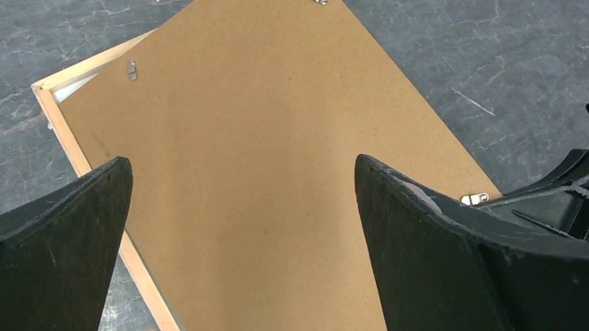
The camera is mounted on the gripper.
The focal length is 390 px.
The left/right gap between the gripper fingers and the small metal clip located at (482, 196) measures 20.3 centimetres to the right.
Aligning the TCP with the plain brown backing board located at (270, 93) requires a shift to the right.
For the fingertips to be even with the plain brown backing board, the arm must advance 17.7 centimetres.
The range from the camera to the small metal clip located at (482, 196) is 32.8 centimetres.
